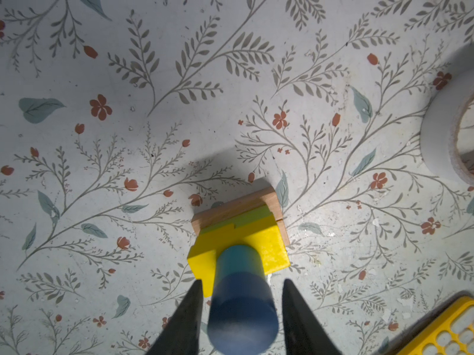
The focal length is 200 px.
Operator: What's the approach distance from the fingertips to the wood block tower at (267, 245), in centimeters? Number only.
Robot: 3.3
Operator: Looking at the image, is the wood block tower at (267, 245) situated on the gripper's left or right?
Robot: right
